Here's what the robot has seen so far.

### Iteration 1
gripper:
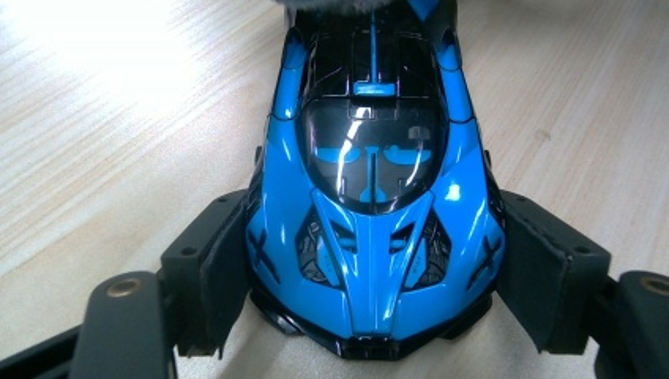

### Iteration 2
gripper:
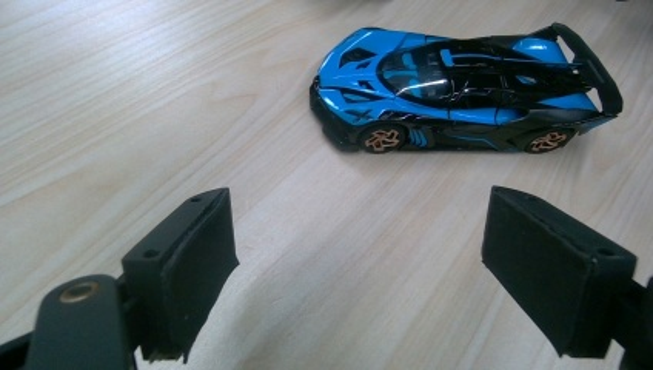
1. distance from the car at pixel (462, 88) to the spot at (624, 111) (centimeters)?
13.3 centimeters
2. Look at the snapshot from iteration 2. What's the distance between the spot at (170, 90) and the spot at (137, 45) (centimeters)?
4.1 centimeters
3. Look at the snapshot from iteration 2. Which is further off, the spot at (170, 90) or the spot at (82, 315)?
The spot at (170, 90)
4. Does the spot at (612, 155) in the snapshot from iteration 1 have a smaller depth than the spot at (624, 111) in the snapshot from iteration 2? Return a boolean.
True
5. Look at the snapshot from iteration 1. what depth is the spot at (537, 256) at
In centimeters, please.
6.8 centimeters
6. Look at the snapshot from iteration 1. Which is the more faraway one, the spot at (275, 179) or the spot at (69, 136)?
The spot at (69, 136)
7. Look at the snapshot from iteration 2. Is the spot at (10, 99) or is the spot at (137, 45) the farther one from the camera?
The spot at (137, 45)
